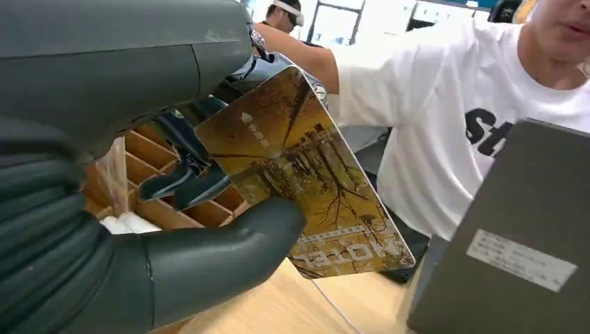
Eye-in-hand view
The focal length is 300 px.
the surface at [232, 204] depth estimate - 29 cm
